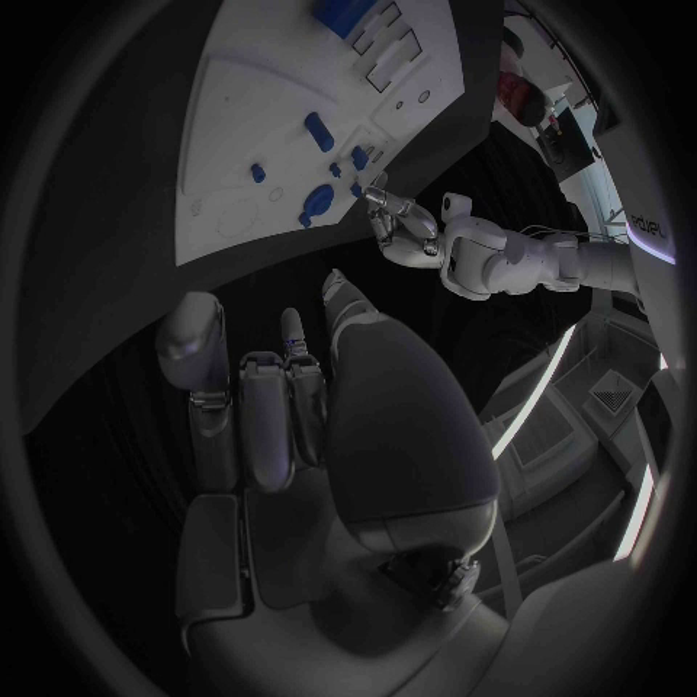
Query: please estimate depth for pixel (352, 218)
Result: The camera is 50.9 cm from pixel (352, 218).
Query: From this vantage point, how far off is pixel (477, 183)?
Result: About 86.6 cm.
Query: From the camera, how far is pixel (485, 195)?
Result: Its depth is about 88.2 cm.
Query: Compute the depth of pixel (458, 154) in camera coordinates.
Result: 46.3 cm.
Query: Distance of pixel (217, 218) from the lens?
Result: Pixel (217, 218) sits about 19.7 cm away.
